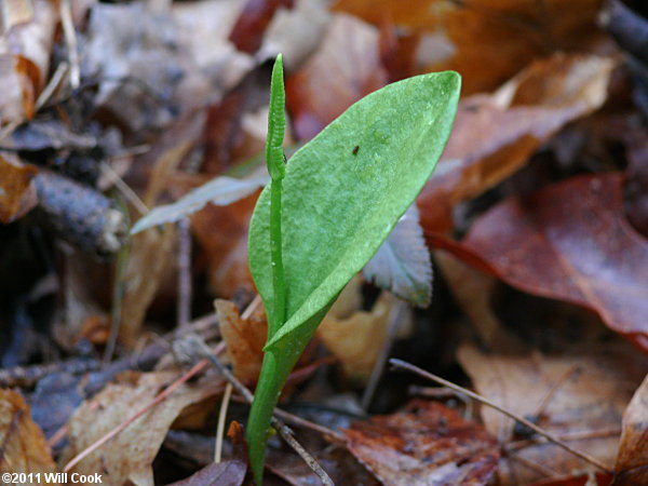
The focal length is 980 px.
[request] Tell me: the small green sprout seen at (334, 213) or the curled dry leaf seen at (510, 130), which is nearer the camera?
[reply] the small green sprout
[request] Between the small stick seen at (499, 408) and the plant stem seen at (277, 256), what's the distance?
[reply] approx. 7.7 centimeters
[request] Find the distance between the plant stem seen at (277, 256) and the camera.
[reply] approx. 19.6 centimeters
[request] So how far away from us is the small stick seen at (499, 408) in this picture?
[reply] approx. 23.9 centimeters
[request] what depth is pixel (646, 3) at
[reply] approx. 37.6 centimeters
